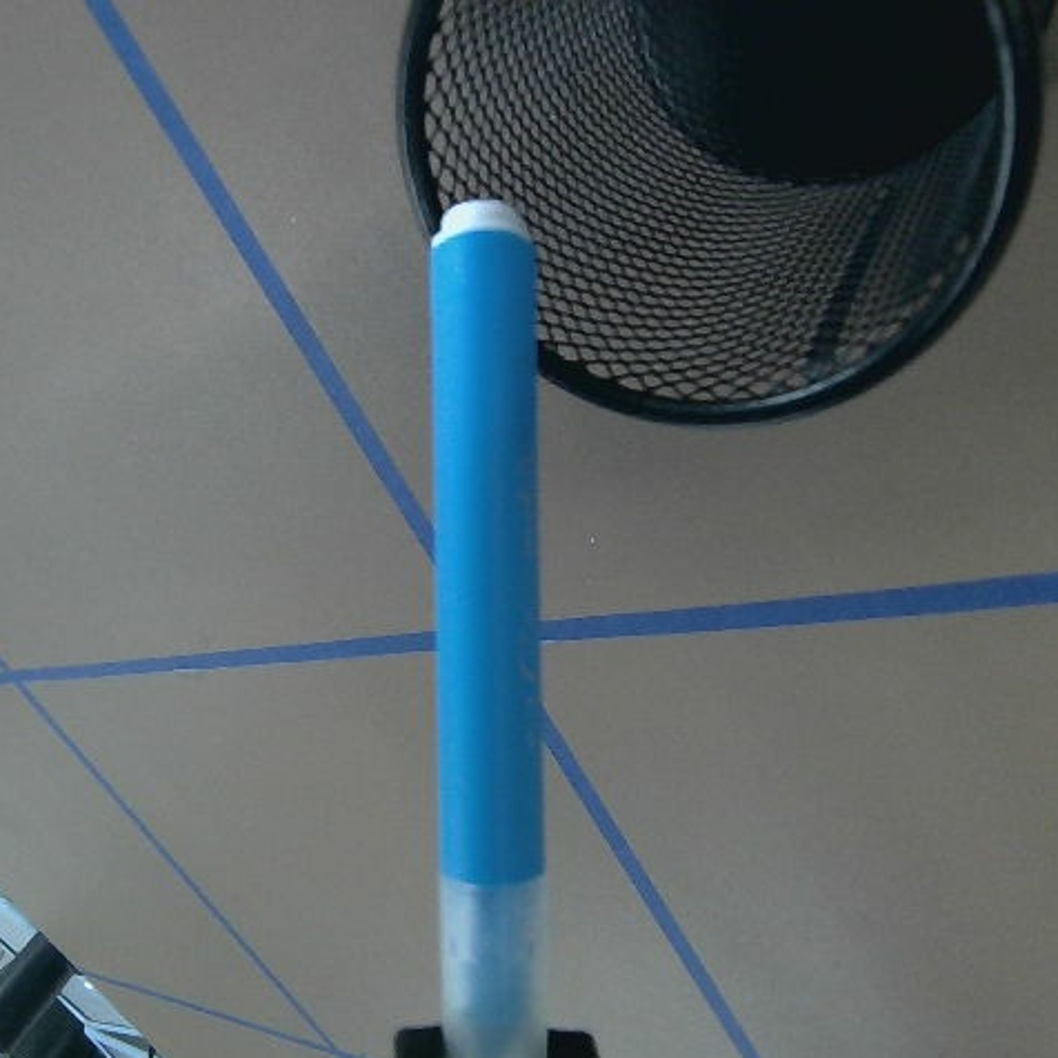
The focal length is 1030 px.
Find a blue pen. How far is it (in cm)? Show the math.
Position in the image: (487, 603)
Opposite edges: (437, 634), (539, 632)
Apparent span = √((539 - 437)² + (634 - 632)²) = 102 px
True span ≈ 1.4 cm
Depth = focal length × true span / apparent span = 1030 × 1.4 / 102 = 14.1 cm
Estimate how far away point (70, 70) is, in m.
0.332
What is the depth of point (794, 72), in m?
0.226
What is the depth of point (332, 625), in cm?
44.7
